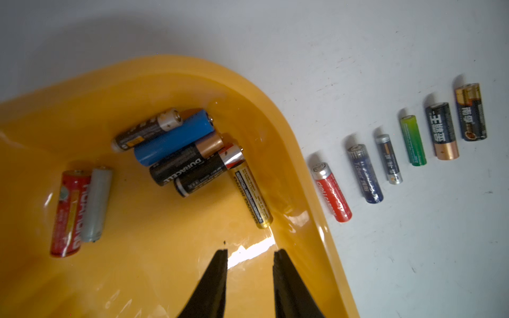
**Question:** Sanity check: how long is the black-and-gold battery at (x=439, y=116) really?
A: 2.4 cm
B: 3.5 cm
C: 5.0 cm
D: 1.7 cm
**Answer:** C

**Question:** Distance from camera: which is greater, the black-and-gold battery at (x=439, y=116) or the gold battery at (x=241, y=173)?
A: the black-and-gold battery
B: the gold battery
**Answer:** A

